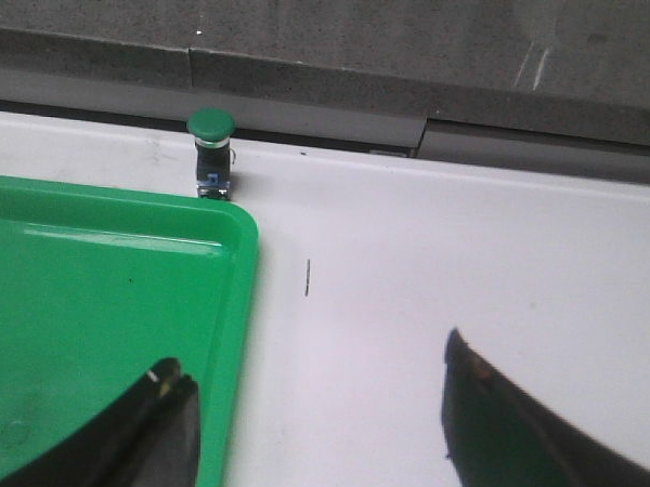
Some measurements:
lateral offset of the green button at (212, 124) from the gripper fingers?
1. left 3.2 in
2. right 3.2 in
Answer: 1.
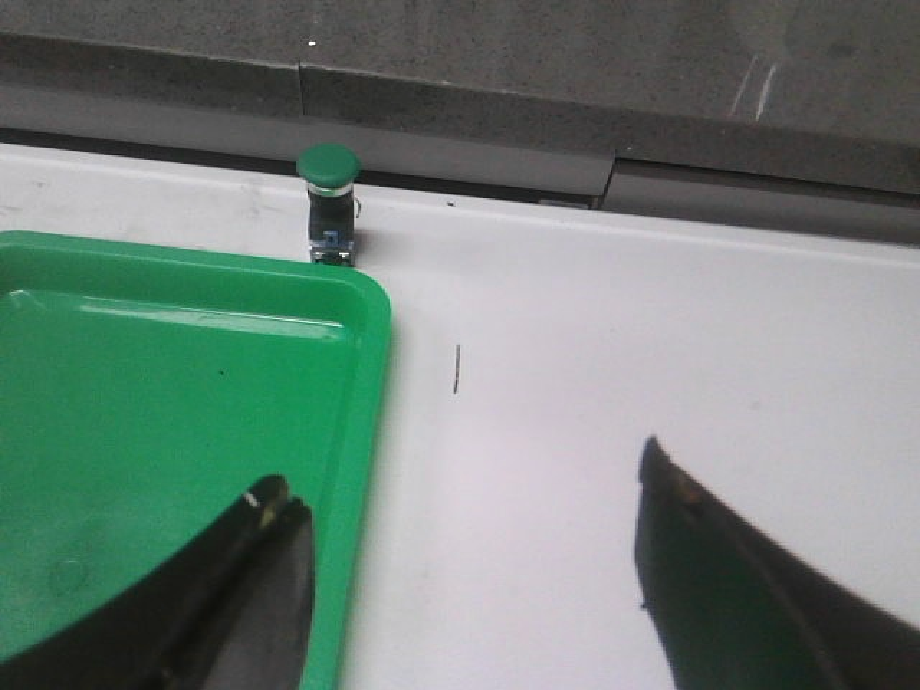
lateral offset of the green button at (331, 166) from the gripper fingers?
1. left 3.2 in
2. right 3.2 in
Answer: 1.
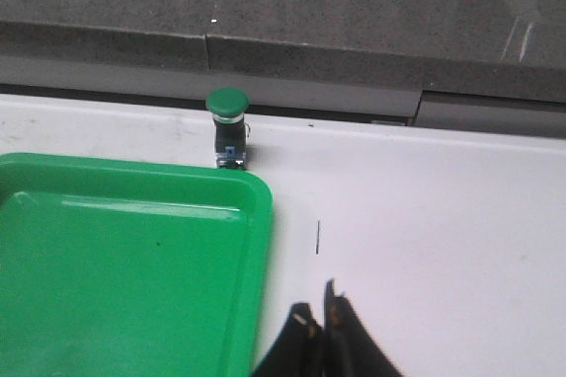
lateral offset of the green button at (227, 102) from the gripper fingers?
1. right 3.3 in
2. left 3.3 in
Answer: 2.
